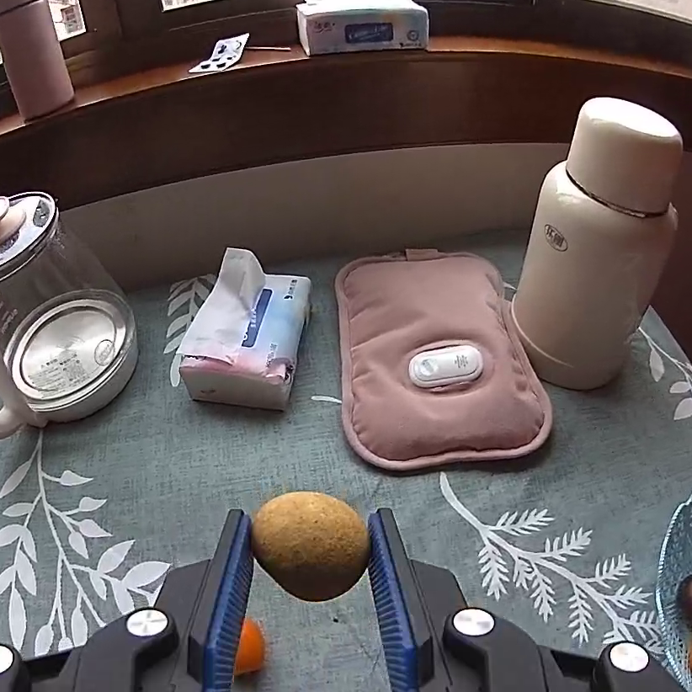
(1) Which of the yellow-brown round fruit at pixel <312, 545> or the tissue pack at pixel <237, 351> would leave less free room in a box after being packed? Answer in JSON.
Solution: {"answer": "the tissue pack"}
(2) If the image were displayed upside down on a monitor, which of the yellow-brown round fruit at pixel <312, 545> or the tissue pack at pixel <237, 351> would a viewer see further up the screen? Answer in JSON.
Solution: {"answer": "the yellow-brown round fruit"}
(3) Which direction should the yellow-brown round fruit at pixel <312, 545> be pushed, away from the camera or toward the camera, so it ends up the same distance from the lens as the tissue pack at pixel <237, 351>? Answer in JSON.
Solution: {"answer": "away from the camera"}
(4) If I'm setting the tissue pack at pixel <237, 351> down, will it need more room than the yellow-brown round fruit at pixel <312, 545>? Answer in JSON.
Solution: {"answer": "yes"}
(5) Which fits the blank to make this false, farther from or closer to: 'the yellow-brown round fruit at pixel <312, 545> is ___ the camera than the orange at pixel <256, 636>'? Answer in JSON.
Solution: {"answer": "farther from"}
